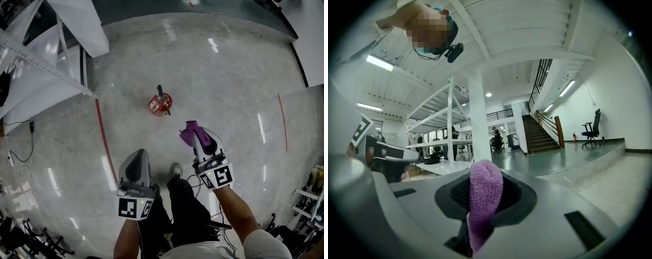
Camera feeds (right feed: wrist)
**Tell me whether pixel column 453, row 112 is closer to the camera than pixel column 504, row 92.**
Yes.

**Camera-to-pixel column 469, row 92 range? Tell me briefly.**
I'd estimate 1.36 m.

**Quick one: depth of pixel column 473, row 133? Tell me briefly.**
Somewhere near 1.23 m.

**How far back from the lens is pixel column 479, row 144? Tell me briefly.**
Estimated at 1.19 m.

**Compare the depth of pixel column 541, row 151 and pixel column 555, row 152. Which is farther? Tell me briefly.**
Pixel column 541, row 151 sits farther back.

